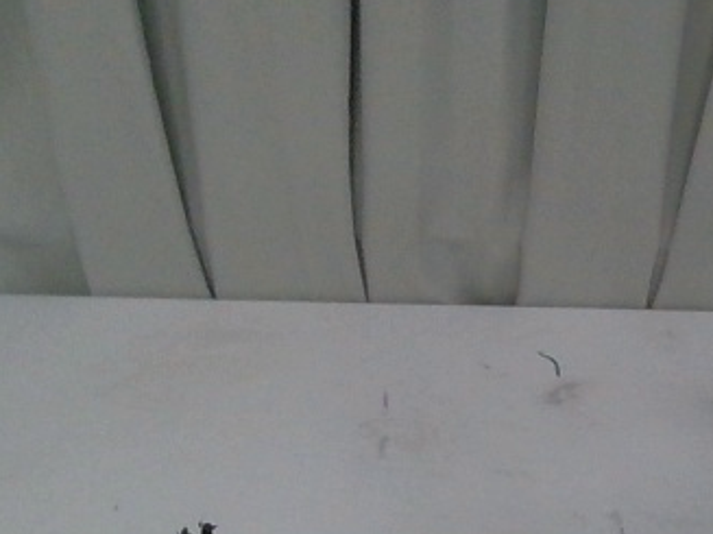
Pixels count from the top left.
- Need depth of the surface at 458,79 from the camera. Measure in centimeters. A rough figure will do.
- The surface at 458,79 sits about 60 centimeters away.
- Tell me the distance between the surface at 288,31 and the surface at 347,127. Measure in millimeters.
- About 74 millimeters.
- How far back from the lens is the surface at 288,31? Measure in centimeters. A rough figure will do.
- Its depth is about 59 centimeters.
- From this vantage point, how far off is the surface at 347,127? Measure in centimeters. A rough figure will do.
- I'd estimate 63 centimeters.
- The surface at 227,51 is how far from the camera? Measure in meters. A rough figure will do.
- The surface at 227,51 sits about 0.61 meters away.
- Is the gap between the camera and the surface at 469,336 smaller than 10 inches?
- No.
